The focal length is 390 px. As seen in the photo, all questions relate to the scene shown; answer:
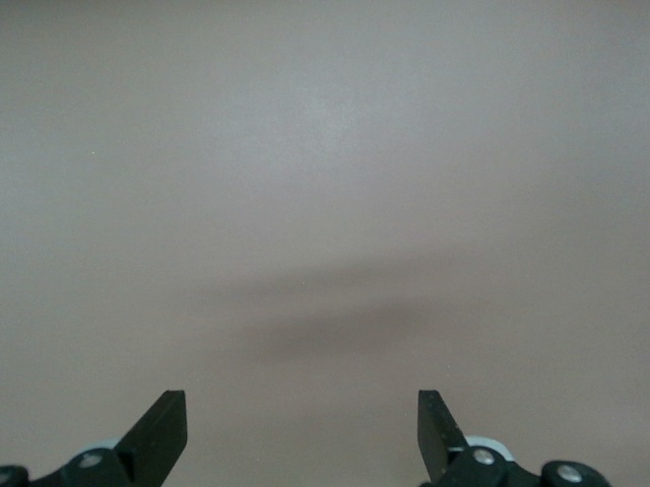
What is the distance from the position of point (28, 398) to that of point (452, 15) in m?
0.858

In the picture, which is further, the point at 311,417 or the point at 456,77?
the point at 311,417

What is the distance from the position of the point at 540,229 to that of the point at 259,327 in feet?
1.464

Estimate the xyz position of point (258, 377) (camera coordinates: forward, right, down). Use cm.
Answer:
(61.7, -10.9, 20.4)

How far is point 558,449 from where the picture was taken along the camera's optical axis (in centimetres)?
63.5

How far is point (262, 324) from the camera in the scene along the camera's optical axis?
603 millimetres

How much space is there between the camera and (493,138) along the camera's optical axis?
0.558 m

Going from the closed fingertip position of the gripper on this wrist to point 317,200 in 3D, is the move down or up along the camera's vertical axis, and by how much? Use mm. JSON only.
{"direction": "up", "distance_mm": 131}

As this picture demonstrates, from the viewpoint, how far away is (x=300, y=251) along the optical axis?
1.919 feet

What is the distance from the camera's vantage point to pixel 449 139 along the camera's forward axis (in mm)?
559

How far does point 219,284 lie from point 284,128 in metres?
0.250

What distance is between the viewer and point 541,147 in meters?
0.560

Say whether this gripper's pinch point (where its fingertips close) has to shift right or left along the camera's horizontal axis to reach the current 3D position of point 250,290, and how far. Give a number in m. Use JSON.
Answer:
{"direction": "left", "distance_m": 0.107}

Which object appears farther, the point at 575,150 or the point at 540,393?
the point at 540,393

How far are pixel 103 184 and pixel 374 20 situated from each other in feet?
1.471

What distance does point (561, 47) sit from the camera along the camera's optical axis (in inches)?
21.21

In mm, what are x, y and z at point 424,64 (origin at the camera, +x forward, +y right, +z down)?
(543, 133, -255)

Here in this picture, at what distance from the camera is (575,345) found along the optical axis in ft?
1.992

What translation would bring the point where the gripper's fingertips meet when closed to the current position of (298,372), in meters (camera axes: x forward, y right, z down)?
(0.451, -0.037, 0.134)

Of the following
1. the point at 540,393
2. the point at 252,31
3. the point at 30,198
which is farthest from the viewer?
the point at 540,393

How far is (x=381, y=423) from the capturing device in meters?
0.629

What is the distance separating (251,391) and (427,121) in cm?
48.7

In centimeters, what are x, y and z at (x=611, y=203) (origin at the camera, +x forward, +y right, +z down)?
(57.2, 41.7, -6.5)

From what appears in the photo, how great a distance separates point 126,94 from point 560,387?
78.7cm

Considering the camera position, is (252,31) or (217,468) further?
(217,468)

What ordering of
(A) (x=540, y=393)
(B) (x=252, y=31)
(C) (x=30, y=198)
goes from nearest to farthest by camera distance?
(B) (x=252, y=31), (C) (x=30, y=198), (A) (x=540, y=393)

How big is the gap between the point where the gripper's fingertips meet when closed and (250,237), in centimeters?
43.7
